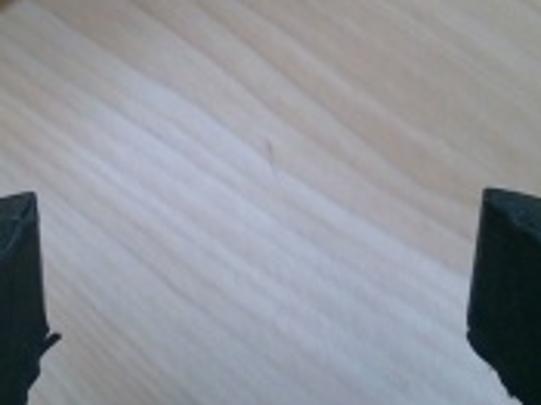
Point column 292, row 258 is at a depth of 0.165 m.
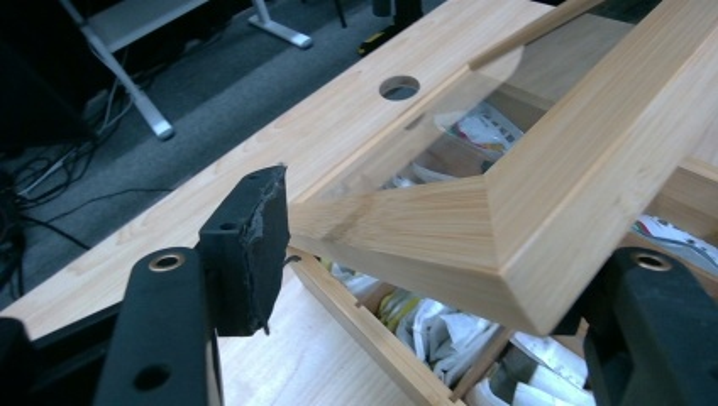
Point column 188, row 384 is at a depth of 0.049 m.
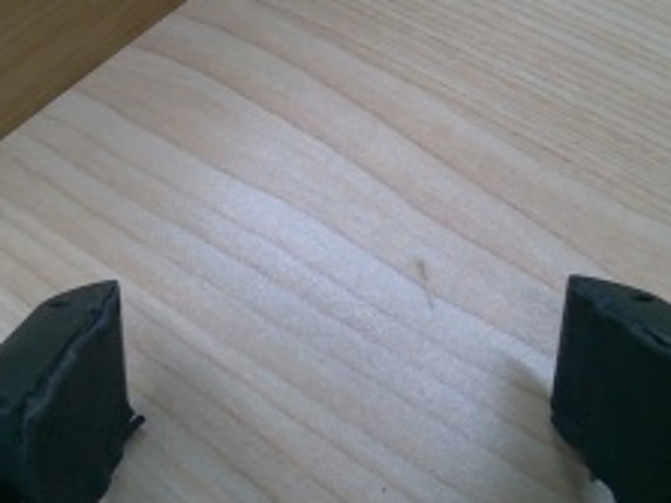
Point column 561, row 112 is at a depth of 0.141 m.
